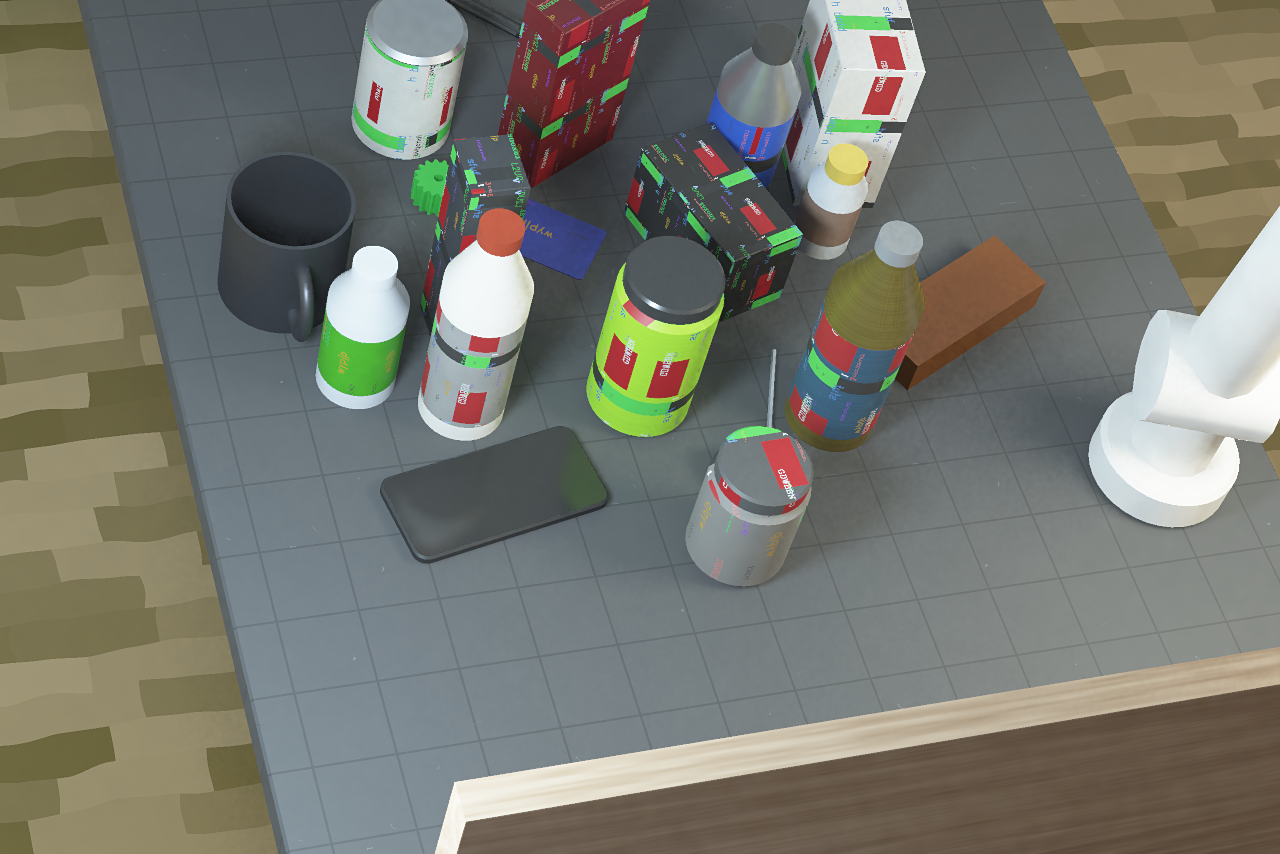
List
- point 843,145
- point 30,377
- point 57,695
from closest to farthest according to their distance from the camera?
1. point 843,145
2. point 57,695
3. point 30,377

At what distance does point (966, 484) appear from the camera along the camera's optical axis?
197.6cm

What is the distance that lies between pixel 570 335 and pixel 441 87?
204 millimetres

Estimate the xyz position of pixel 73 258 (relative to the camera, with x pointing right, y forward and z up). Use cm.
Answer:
(-58.0, 281.7, 17.2)

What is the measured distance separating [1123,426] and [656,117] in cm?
43.7

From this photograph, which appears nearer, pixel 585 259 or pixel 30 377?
pixel 585 259

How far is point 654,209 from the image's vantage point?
202.7 centimetres

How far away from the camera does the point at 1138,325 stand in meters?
2.100

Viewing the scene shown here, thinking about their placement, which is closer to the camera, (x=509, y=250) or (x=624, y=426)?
(x=509, y=250)

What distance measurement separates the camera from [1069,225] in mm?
2149

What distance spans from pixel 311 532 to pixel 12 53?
4.265 feet

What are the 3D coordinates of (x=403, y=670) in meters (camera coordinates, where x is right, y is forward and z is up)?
(-0.154, 1.794, -0.159)

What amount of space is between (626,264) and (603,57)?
8.64 inches

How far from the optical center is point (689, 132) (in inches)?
79.81

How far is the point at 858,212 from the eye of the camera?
2049 mm

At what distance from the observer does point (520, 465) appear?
6.234ft

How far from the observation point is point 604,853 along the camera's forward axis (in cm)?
127.9
